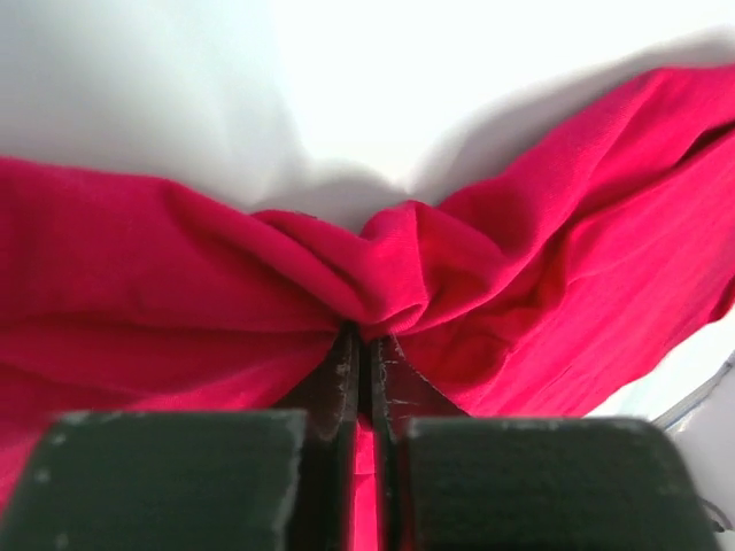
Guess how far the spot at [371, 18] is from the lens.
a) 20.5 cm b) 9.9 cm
b) 9.9 cm
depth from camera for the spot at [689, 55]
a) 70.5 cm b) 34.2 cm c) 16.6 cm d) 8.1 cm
c) 16.6 cm
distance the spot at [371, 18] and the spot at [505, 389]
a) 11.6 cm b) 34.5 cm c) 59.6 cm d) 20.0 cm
d) 20.0 cm
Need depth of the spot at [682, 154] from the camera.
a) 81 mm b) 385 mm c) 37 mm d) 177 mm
d) 177 mm
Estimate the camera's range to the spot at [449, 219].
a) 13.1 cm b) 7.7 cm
a) 13.1 cm
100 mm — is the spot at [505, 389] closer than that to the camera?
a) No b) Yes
a) No
